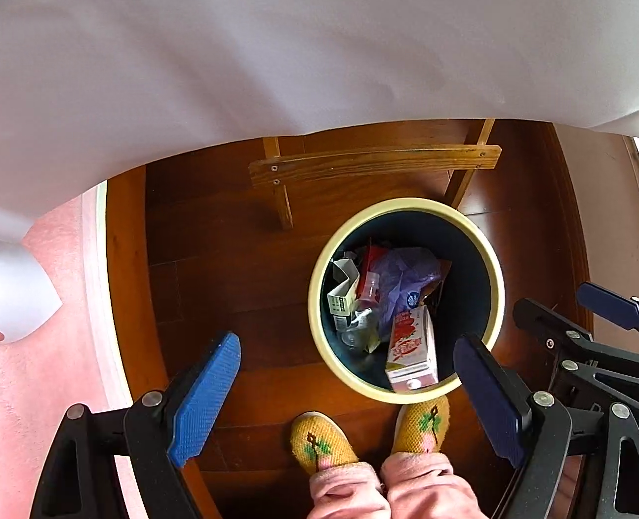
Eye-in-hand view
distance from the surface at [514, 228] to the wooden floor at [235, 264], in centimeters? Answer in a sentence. It's about 64.1 centimetres.
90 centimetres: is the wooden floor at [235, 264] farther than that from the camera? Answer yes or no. No.
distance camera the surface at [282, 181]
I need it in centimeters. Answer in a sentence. The camera is 44.2 centimetres from the surface at [282, 181].
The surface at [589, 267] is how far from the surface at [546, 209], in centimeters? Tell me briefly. About 19.4 centimetres, straight-line.
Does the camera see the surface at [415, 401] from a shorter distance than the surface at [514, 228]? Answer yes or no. Yes.
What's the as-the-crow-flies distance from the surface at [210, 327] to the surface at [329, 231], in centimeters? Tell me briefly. approx 31.9 centimetres
